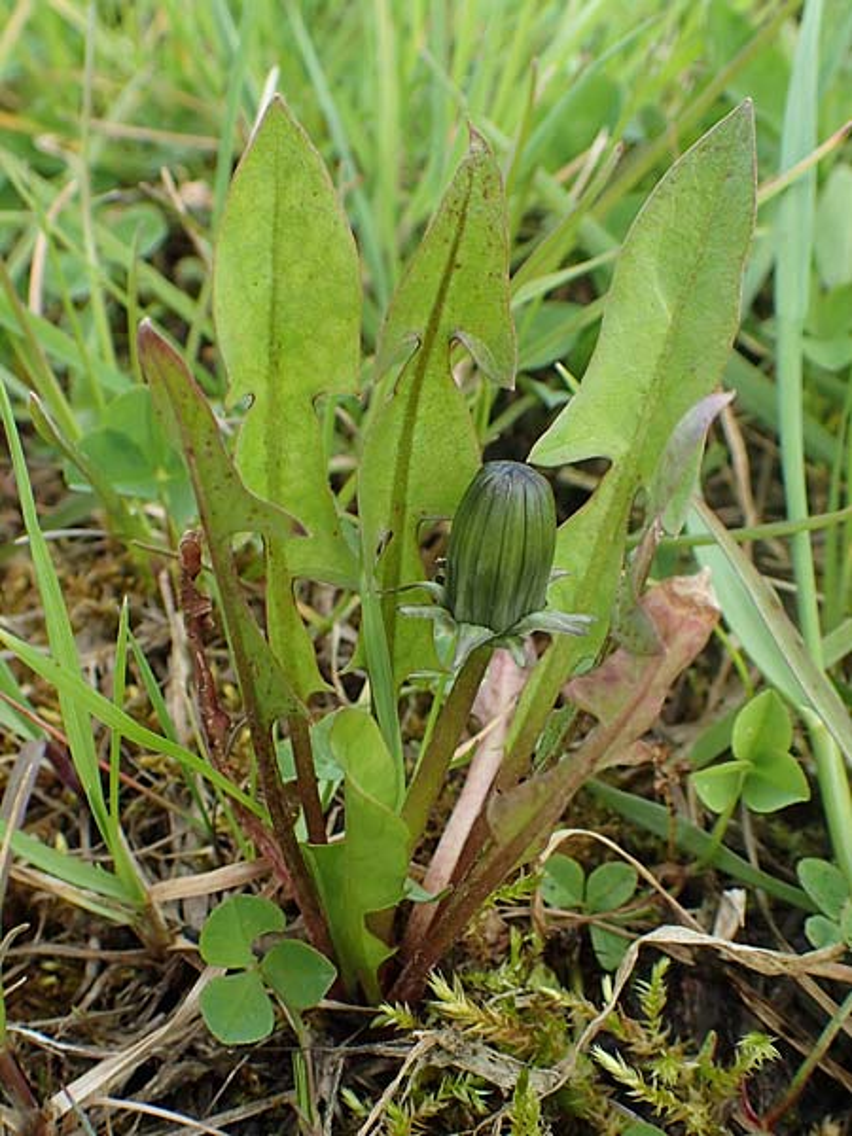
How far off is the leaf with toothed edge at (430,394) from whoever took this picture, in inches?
7.3 inches
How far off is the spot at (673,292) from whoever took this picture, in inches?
7.1 inches
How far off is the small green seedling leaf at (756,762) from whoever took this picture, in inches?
8.4 inches
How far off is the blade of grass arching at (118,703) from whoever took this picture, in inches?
7.6 inches
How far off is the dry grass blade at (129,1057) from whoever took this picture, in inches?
7.6 inches
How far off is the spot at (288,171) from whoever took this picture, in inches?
6.8 inches
